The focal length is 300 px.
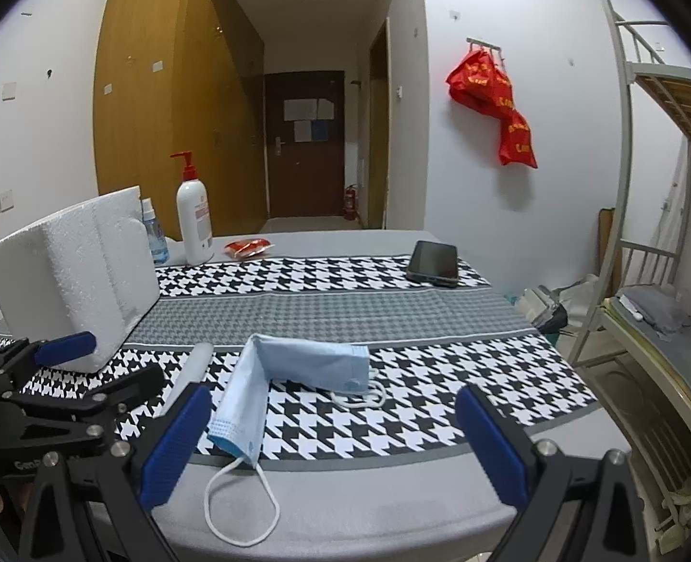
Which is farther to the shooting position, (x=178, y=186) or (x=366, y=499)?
(x=178, y=186)

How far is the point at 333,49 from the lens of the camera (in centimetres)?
302.3

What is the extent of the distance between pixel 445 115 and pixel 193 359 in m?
1.423

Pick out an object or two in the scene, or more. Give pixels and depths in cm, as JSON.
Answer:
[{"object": "table", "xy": [380, 507], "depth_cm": 13.4}, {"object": "blue mask", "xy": [298, 362], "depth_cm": 21.5}, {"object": "bottle", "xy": [194, 216], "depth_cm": 43.6}]

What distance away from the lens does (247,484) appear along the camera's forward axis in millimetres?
144

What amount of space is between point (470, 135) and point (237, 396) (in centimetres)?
149.0

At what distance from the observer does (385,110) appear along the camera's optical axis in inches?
96.68

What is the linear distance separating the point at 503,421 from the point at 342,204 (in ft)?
13.321

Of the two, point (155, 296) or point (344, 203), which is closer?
point (155, 296)

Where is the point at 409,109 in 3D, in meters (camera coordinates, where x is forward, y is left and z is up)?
(1.463, -0.374, 0.987)

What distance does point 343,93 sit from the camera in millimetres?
3320

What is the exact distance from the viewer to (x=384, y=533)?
118 mm

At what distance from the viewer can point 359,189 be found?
3573mm

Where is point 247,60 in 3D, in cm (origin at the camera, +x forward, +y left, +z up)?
(231.5, 98.2, 232.7)

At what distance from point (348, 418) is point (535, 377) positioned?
18.4 cm

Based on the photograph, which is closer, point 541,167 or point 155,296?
point 155,296

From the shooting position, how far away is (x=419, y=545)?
109 millimetres

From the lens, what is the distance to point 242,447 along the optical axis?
14.3 cm
